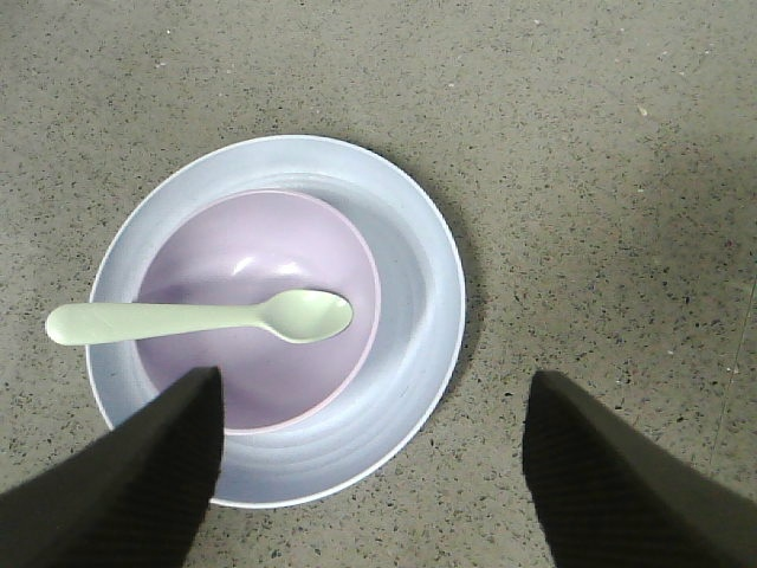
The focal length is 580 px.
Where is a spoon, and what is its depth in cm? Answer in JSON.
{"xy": [303, 316], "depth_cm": 33.6}
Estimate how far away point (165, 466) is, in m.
0.090
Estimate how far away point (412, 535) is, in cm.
30.2
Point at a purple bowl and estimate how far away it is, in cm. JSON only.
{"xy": [256, 245], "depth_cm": 35.6}
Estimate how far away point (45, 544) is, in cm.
6.0
